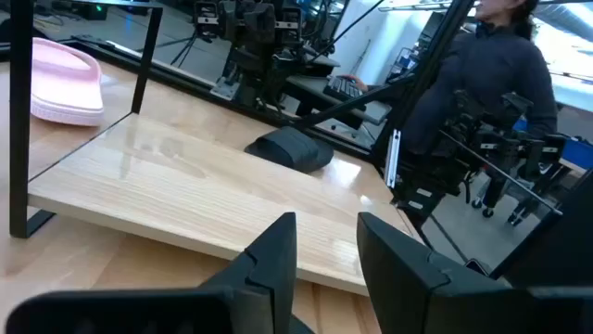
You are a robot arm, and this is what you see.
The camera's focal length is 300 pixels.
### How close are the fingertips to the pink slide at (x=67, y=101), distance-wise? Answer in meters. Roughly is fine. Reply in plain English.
Around 0.40m, I'd say.

